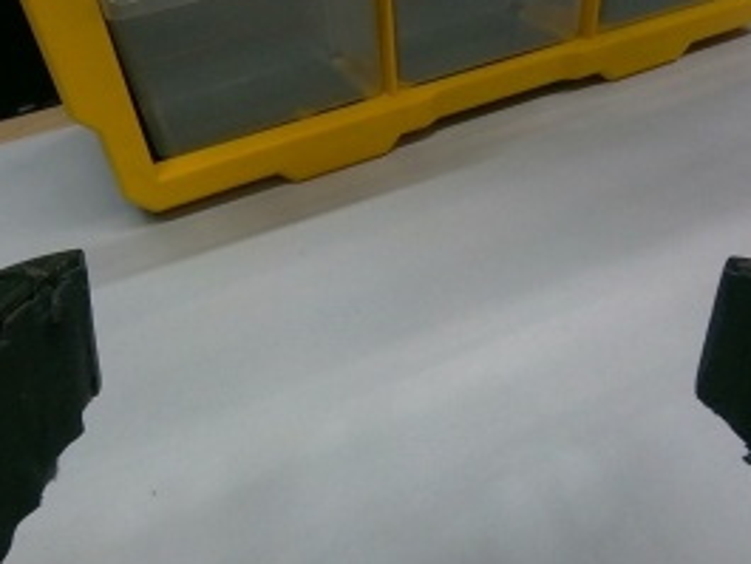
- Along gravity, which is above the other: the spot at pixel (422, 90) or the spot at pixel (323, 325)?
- the spot at pixel (422, 90)
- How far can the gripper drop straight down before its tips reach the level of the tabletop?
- 0.078 m
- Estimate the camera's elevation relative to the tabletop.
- 0.155 m
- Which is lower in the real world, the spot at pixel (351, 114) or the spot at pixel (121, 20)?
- the spot at pixel (351, 114)
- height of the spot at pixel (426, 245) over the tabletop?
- 0.000 m
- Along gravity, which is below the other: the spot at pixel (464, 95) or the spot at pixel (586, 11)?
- the spot at pixel (464, 95)
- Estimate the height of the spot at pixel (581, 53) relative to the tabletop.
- 0.022 m
